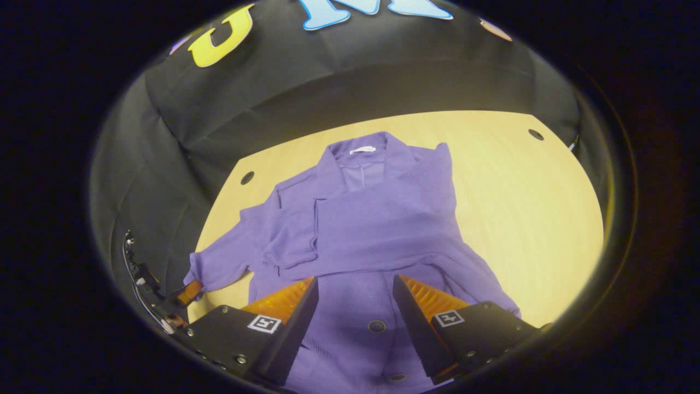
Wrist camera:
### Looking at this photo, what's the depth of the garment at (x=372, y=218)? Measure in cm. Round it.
27 cm

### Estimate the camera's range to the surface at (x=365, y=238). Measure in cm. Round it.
25 cm

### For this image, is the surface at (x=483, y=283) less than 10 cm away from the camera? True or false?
False

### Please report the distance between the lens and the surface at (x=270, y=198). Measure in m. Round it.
0.38 m

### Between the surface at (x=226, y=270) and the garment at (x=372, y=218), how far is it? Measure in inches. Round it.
14 in

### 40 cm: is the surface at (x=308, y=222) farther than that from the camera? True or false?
False

